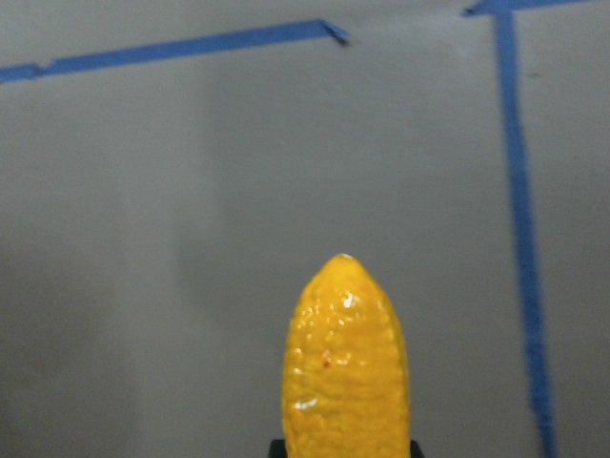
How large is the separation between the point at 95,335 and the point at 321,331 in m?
0.196

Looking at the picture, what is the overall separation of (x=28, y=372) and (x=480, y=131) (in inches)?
11.66

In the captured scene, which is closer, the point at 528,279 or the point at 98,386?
the point at 528,279

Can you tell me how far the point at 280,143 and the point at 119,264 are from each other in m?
0.118

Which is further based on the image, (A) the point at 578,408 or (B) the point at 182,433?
(B) the point at 182,433

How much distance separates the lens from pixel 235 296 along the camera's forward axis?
0.246 metres

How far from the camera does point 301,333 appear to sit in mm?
121

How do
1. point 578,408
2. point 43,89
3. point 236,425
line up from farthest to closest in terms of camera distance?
point 43,89, point 236,425, point 578,408

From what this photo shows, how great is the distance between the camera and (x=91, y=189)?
0.862 feet

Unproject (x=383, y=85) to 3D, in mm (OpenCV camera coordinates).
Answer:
(41, -75, 232)

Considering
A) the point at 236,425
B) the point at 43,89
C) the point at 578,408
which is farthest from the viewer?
the point at 43,89

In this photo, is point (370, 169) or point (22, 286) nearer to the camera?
point (370, 169)

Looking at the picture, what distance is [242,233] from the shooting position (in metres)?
0.246

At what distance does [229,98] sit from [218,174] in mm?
43

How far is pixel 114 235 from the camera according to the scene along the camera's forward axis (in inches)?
10.21

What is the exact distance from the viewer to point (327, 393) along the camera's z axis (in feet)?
0.370

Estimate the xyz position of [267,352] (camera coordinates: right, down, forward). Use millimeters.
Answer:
(-21, 69, 242)

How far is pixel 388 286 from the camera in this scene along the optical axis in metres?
0.230

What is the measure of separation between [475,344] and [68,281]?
0.233m

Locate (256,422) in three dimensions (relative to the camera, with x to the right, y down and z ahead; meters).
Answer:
(-0.027, 0.107, 0.243)

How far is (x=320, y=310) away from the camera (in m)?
0.120

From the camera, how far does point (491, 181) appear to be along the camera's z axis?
0.221 m

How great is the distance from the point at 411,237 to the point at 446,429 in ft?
0.322
